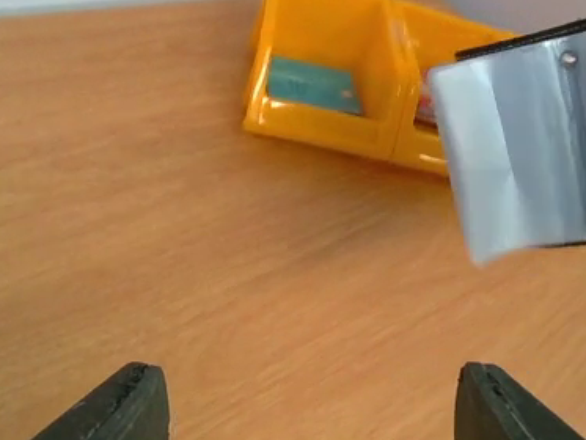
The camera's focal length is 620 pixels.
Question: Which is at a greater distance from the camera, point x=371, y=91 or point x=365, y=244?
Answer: point x=371, y=91

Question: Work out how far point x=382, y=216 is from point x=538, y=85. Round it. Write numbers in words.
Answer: twenty-two centimetres

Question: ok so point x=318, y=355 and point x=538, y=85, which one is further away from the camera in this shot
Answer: point x=318, y=355

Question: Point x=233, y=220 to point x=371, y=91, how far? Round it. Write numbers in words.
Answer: nineteen centimetres

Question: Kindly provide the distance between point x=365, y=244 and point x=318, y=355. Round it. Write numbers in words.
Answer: eleven centimetres

